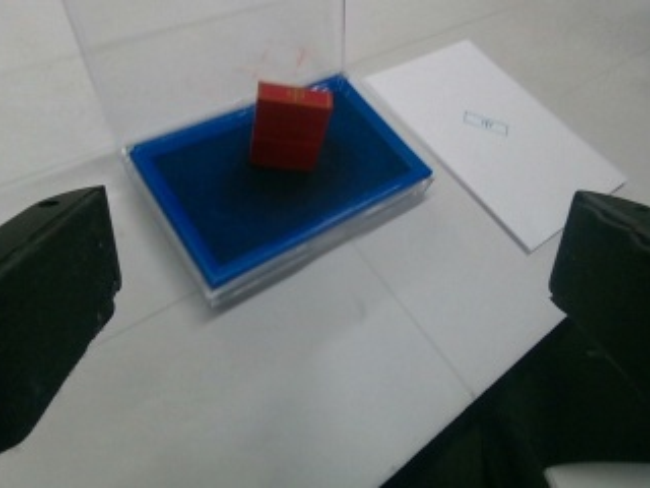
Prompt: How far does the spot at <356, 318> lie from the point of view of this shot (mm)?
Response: 204 millimeters

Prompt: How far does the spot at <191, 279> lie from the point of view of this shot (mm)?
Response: 195 millimeters

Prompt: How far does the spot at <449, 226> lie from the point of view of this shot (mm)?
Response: 243 millimeters

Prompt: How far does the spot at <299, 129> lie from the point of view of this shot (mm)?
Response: 200 millimeters

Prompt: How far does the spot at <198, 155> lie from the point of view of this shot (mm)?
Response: 212 millimeters

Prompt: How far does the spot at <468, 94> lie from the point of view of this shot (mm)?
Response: 304 millimeters

